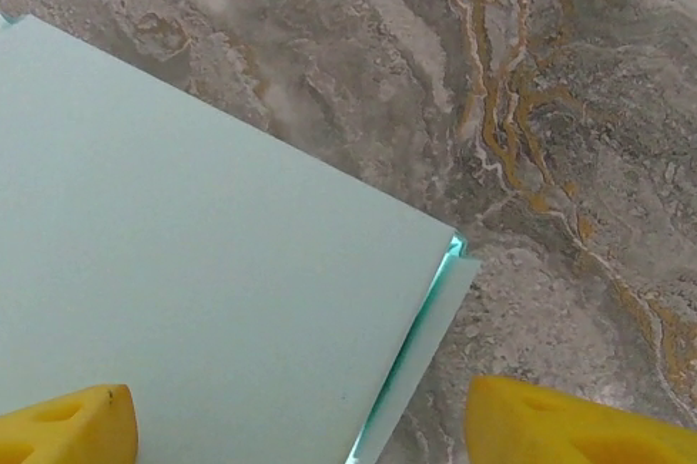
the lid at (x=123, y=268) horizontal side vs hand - left
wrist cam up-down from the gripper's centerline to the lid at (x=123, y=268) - up by 0.7 centimetres
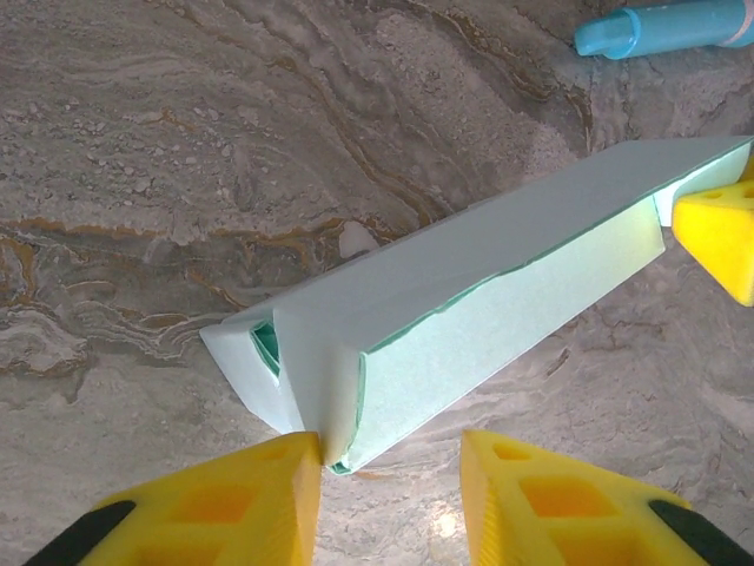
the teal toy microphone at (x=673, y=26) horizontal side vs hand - right
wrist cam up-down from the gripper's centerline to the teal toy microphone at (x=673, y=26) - up by 9.6 centimetres
